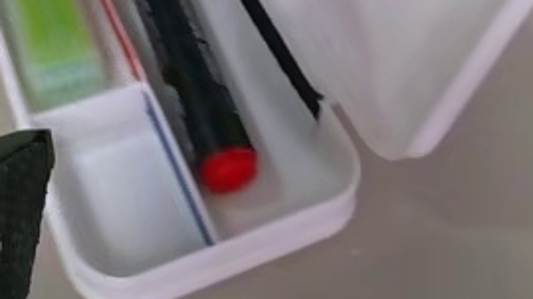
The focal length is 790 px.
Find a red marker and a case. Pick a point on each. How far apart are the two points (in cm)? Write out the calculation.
Red marker: at (179, 40), depth ≈ 24.5 cm
Case: at (224, 230), depth ≈ 22.3 cm
Difference in the image plane ≈ 5.7 cm
Depth difference = 24.5 − 22.3 = 2.2 cm
Straight-line distance = √(difference in the image plane² + depth difference²) = √(5.7² + 2.2²) = 6.1 cm
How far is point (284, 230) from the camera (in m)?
0.209
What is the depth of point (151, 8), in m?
0.255
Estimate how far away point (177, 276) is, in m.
0.201
